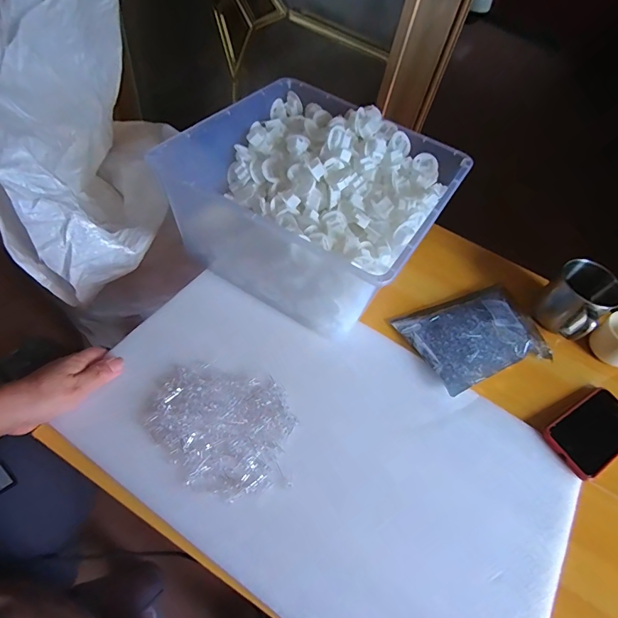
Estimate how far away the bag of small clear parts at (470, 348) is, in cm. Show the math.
Edge pixels: (390, 321), (551, 358)
True size ≈ 22.2 cm
Apparent size = sqrt((551 - 390)^2 + (358 - 321)^2) = 165 px
Focal length ≈ 400 px
Depth = focal length * true size / apparent size = 400 * 22.2 / 165 = 53.8 cm
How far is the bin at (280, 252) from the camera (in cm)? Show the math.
Edge pixels: (162, 143), (396, 278)
True size ≈ 35.6 cm
Apparent size = sqrt((396 - 162)^2 + (278 - 143)^2) = 270 px
Depth = focal length * true size / apparent size = 400 * 35.6 / 270 = 52.7 cm
